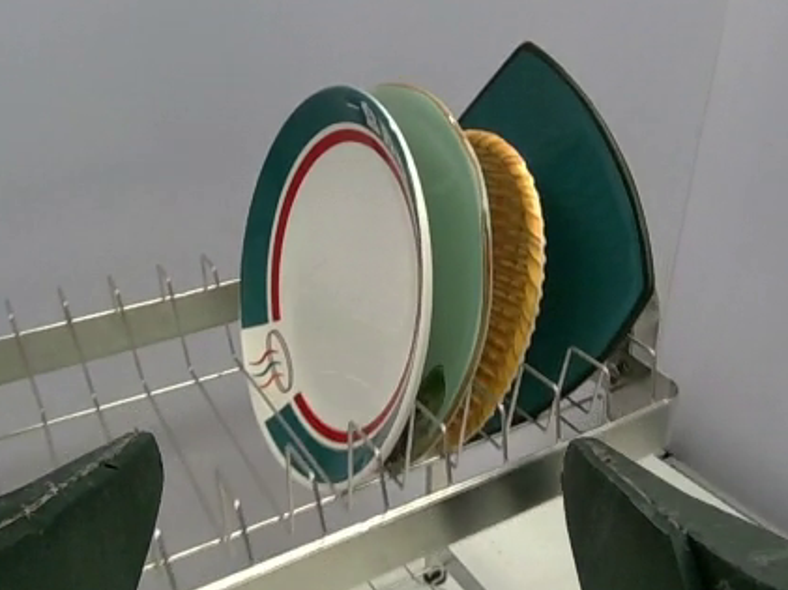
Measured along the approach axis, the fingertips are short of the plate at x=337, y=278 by 20 cm.
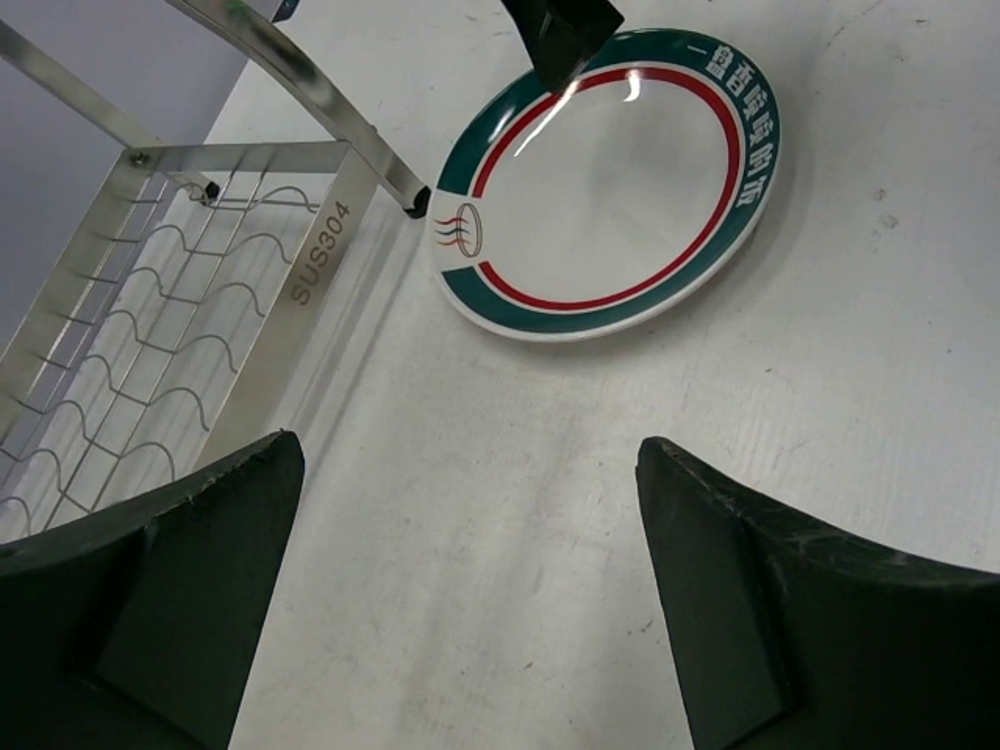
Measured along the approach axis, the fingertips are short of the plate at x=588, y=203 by 22 cm.
